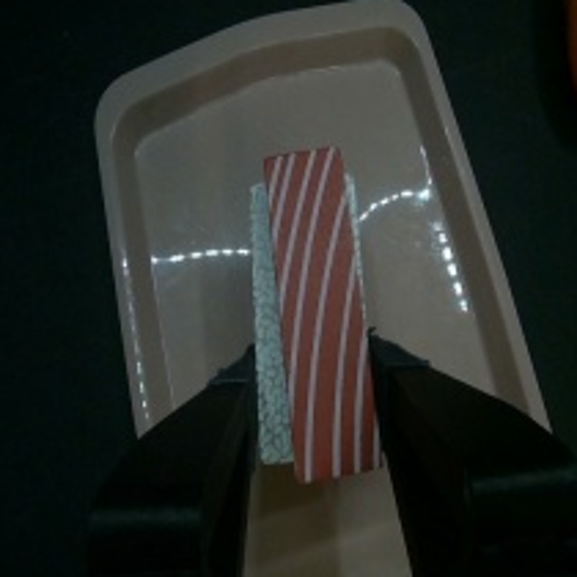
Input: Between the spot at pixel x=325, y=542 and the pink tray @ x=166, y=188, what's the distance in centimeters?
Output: Best guess: 13.1 centimetres.
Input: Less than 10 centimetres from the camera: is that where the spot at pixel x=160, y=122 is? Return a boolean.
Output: false
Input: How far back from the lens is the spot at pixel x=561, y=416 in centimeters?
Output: It's roughly 17.5 centimetres from the lens.
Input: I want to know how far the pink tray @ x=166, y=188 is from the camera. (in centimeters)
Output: The camera is 19.4 centimetres from the pink tray @ x=166, y=188.
